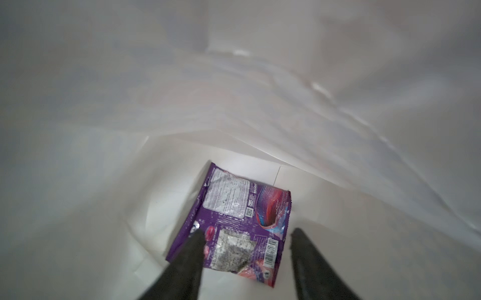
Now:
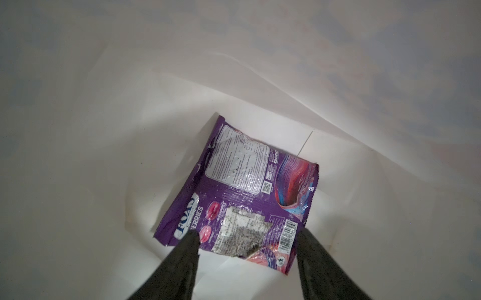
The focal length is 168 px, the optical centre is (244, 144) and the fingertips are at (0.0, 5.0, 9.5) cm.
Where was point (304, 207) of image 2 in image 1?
[283, 227]
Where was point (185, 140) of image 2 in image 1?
[187, 182]
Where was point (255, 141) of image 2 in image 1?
[239, 178]
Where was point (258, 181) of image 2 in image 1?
[242, 207]
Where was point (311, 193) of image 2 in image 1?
[287, 215]
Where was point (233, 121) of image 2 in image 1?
[222, 165]
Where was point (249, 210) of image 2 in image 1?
[237, 231]
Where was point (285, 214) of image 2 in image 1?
[266, 233]
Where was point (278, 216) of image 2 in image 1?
[261, 236]
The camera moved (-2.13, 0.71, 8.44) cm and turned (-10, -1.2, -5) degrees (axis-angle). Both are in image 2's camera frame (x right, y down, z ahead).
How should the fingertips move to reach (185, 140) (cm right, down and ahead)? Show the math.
In image 1: (187, 182)
Lens distortion: small
With the camera's turn undone = (187, 182) rotated by (10, 1.2, 5) degrees = (190, 147)
Parallax in y = 147 - 140 = 7 px, too small to triangulate
Depth: about 21.3 cm
Right of the camera = (x - centre x) * depth / focal length = (185 - 244) * 21.3 / 168 = -7.5 cm
Down from the camera = (y - centre y) * depth / focal length = (140 - 144) * 21.3 / 168 = -0.5 cm
From the fingertips = (right, down, depth) - fingertips = (-7.5, -0.5, 21.3) - (0.0, 5.0, 9.5) = (-7.5, -5.5, 11.8) cm
Between the fingers? no
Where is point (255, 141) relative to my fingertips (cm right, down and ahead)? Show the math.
In image 1: (239, 178)
Lens distortion: small
With the camera's turn undone = (239, 178) rotated by (10, 1.2, 5) degrees = (241, 148)
Parallax in x = 241 - 255 = -14 px
Pixels from centre = 241 - 244 = -3 px
Depth = (focal length * move right - pixels from centre * move ahead) / parallax = (168 * (-2.13) - (-3) * 8.44) / (-14) = (-357.84 - (-25.32)) / (-14) = -332.52 / (-14) = 23.8 cm
Right of the camera = (x - centre x) * depth / focal length = (255 - 244) * 23.8 / 168 = 1.6 cm
Down from the camera = (y - centre y) * depth / focal length = (141 - 144) * 23.8 / 168 = -0.4 cm
From the fingertips = (right, down, depth) - fingertips = (1.6, -0.4, 23.8) - (0.0, 5.0, 9.5) = (1.6, -5.4, 14.3) cm
Between the fingers? no
